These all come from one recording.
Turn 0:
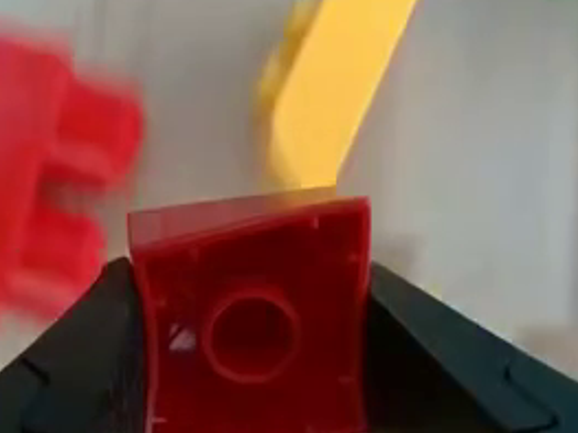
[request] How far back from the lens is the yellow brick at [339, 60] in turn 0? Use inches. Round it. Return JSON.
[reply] {"answer_in": 6}
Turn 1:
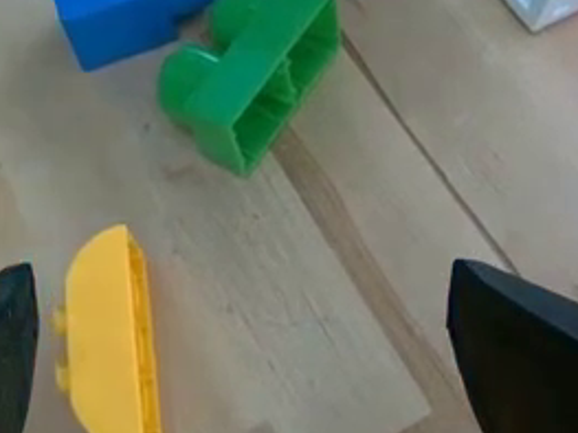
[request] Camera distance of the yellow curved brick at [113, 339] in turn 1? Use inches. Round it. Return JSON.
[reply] {"answer_in": 8}
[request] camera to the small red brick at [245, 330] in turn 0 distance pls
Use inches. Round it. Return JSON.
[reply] {"answer_in": 4}
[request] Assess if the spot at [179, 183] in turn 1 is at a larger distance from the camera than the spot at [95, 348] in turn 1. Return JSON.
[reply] {"answer": true}
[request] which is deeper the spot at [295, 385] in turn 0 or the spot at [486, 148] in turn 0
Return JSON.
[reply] {"answer": "spot at [486, 148] in turn 0"}
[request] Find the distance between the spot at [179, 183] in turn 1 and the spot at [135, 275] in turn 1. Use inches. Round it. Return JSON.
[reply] {"answer_in": 2}
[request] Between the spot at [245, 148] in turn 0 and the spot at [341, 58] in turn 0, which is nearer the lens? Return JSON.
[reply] {"answer": "spot at [341, 58] in turn 0"}
